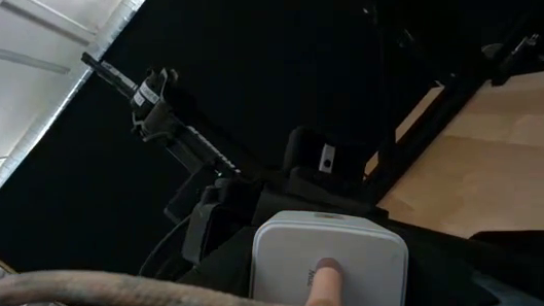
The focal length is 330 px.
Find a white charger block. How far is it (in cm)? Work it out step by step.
Pixel: (300, 237)
Endpoints: (252, 267), (405, 282)
Span in the image = √((405 - 252)² + (282 - 267)²) = 154 px
True span ≈ 3.8 cm
Depth = focal length · true span / span in the image = 330 · 3.8 / 154 = 8.1 cm
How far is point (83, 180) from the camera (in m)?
1.15
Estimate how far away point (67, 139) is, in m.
1.13
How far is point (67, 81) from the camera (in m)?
3.21
